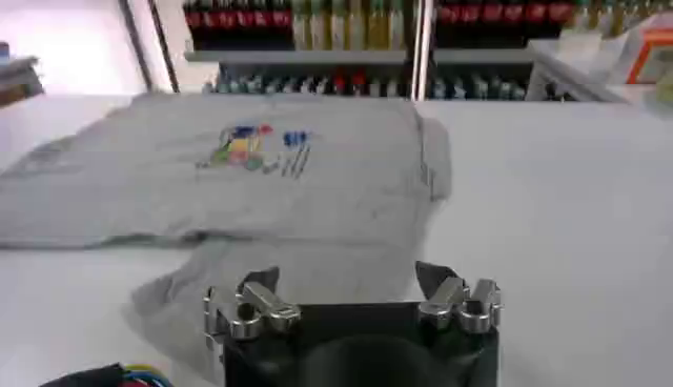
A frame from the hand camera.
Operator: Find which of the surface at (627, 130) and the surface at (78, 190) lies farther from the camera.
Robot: The surface at (627, 130)
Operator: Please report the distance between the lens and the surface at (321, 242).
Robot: 32.9 centimetres
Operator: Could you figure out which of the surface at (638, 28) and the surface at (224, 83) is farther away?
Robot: The surface at (224, 83)
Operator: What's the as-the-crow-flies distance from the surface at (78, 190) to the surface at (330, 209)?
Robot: 31.5 centimetres
